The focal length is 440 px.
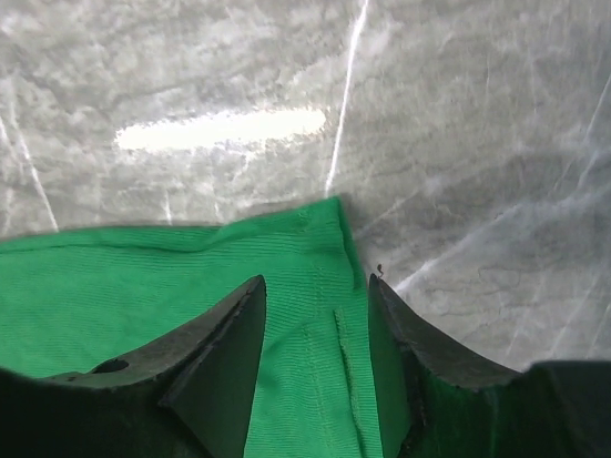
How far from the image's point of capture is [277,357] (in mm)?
211

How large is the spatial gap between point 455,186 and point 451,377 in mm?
122

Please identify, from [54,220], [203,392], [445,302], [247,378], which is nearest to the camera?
[203,392]

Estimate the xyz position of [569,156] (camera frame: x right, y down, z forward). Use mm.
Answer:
(101, -28, 160)

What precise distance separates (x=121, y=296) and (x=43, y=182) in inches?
2.66

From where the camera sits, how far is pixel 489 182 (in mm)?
170

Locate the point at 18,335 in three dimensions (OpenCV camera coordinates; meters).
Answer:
(-0.157, 0.058, 0.245)

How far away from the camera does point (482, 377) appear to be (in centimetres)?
3.8

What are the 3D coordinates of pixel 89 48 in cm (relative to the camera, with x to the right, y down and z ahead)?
(-9.5, -7.9, 19.6)

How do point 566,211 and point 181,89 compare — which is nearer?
point 566,211

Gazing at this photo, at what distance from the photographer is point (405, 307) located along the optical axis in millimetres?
111

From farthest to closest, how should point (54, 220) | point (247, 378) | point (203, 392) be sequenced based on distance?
1. point (54, 220)
2. point (247, 378)
3. point (203, 392)

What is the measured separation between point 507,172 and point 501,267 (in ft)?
0.131

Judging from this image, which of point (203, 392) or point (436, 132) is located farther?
point (436, 132)

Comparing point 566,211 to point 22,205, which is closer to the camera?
point 566,211

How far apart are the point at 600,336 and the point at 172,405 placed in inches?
7.13

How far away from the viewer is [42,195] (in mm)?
223

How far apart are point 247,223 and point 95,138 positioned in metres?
0.082

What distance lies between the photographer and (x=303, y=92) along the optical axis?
0.179 meters

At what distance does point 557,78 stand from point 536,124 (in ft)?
0.058

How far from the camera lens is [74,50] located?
0.198 m

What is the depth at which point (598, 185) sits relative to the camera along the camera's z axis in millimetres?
160

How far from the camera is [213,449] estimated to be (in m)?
0.088
